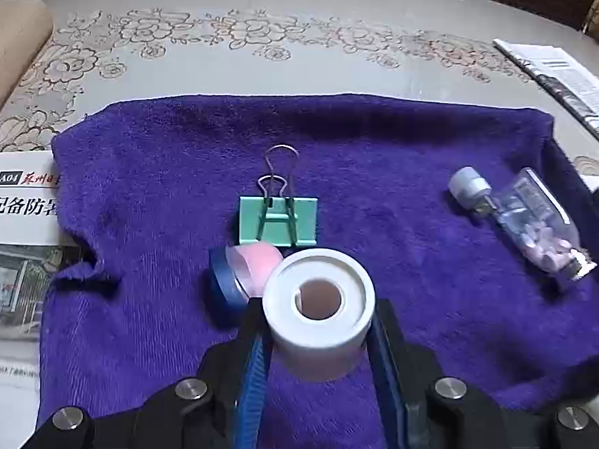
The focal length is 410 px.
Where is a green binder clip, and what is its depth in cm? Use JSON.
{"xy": [282, 220], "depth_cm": 21.6}
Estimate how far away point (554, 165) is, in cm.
28.7
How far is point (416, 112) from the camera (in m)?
0.281
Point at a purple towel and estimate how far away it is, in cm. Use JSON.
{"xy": [155, 177], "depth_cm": 22.7}
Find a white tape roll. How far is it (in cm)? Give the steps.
Location: (319, 298)
Edges: (263, 298), (367, 329)
Size in pixels = sqrt((367 - 263)**2 + (329 - 298)**2) = 109 px
Actual size ~ 2.7 cm
Depth = focal length * actual size / size in pixels = 410 * 2.7 / 109 = 10.2 cm
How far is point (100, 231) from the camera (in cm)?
17.8
